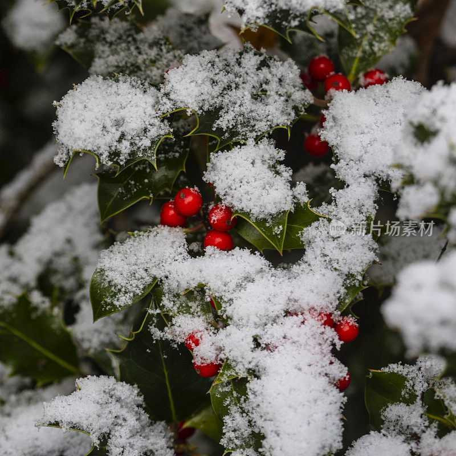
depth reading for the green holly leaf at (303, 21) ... 18cm
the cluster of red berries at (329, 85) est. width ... 3cm
